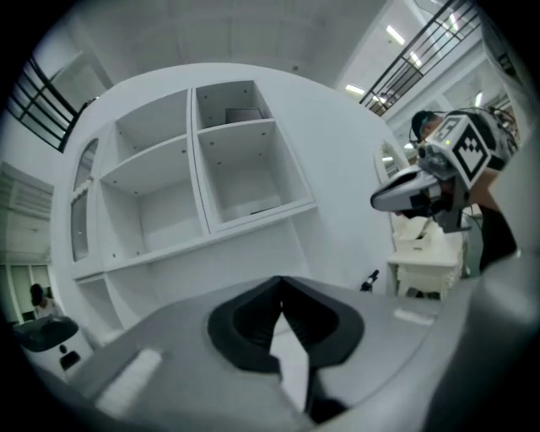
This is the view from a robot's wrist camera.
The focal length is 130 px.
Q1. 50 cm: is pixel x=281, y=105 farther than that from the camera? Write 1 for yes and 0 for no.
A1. 1

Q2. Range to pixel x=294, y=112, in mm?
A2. approximately 750 mm

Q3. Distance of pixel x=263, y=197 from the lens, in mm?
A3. approximately 569 mm

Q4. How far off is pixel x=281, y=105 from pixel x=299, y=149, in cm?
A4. approximately 40.8 cm

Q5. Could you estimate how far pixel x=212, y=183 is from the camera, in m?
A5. approximately 0.406 m

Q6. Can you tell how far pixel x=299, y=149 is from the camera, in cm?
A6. approximately 68.6 cm

